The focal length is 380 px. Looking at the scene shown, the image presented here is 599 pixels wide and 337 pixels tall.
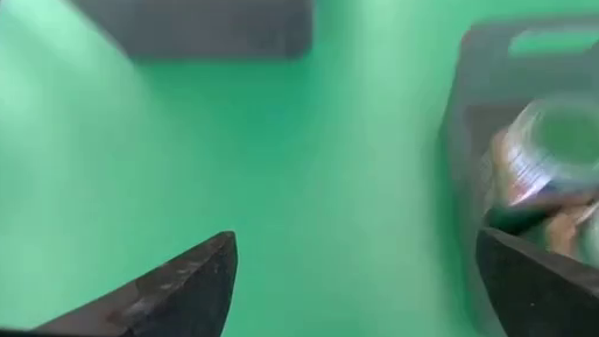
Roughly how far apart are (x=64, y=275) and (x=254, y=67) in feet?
0.72

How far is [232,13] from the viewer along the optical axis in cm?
29.2

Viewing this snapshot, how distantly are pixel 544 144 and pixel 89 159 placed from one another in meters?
0.32

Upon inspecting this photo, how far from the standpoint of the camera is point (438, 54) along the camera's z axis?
0.32 meters

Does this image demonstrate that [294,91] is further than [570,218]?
Yes

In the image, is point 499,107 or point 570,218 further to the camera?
point 499,107

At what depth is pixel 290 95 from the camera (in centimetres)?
31.9

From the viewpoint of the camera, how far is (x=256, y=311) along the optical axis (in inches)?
9.97

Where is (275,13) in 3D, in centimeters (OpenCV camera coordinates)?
(-1.8, -11.8, 29.5)

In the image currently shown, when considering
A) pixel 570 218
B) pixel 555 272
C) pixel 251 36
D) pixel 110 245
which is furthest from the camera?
pixel 251 36

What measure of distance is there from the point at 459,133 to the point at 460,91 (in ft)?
0.09

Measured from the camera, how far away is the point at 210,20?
0.30 meters

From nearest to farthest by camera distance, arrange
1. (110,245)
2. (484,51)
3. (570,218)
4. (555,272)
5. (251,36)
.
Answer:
1. (555,272)
2. (570,218)
3. (484,51)
4. (110,245)
5. (251,36)

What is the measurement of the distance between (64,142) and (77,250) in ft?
0.32

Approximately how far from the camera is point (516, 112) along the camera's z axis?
284 mm

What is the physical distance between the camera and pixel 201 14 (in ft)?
0.96

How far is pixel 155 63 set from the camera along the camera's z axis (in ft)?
1.15

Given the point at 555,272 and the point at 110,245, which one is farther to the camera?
the point at 110,245

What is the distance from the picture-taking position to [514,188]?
17.7cm

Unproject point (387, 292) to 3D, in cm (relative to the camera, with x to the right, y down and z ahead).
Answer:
(6.0, 8.3, 24.8)

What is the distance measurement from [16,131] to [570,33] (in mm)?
439

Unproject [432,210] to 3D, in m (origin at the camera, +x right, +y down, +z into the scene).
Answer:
(0.096, 0.030, 0.266)

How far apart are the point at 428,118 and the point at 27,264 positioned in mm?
326
